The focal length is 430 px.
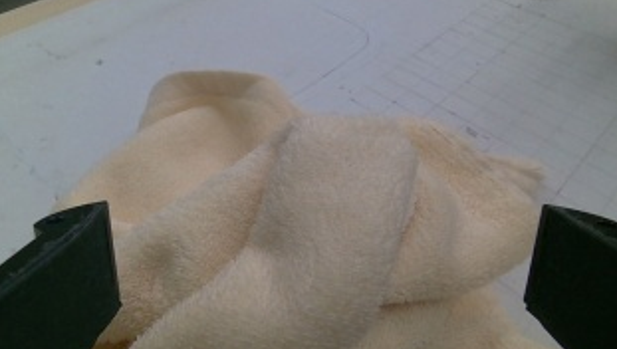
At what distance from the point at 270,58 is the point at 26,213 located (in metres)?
0.213

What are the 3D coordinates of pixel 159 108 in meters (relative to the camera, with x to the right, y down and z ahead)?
(-0.090, -0.040, 0.256)

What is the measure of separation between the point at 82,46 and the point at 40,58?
1.31 inches

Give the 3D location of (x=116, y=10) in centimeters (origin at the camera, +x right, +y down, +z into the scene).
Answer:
(-17.8, -15.1, 38.9)

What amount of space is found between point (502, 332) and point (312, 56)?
0.259 meters

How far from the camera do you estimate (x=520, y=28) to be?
16.43 inches

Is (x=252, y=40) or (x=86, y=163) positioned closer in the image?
(x=86, y=163)

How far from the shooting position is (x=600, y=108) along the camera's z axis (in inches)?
13.27

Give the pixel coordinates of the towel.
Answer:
[324,227]

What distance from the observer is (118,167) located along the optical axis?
220 mm

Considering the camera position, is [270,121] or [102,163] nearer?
[102,163]

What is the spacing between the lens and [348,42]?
38.3 cm

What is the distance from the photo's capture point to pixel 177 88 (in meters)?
0.261

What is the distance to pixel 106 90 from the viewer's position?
30.8 cm

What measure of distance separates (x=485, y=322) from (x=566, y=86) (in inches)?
10.21

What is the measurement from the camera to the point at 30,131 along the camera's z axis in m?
0.274

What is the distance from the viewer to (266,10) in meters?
0.410

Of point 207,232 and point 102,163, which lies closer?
point 207,232
